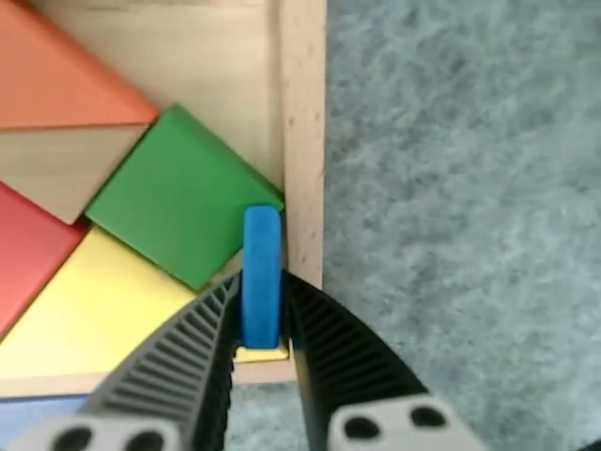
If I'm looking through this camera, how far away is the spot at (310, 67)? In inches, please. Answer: 4.1 inches.
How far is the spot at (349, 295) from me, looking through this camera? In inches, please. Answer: 5.6 inches.
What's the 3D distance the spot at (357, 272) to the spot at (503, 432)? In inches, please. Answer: 4.7 inches.
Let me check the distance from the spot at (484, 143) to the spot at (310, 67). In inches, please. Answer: 2.2 inches.
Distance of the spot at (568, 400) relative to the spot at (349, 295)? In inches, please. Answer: 4.8 inches.
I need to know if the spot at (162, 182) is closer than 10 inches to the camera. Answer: Yes.
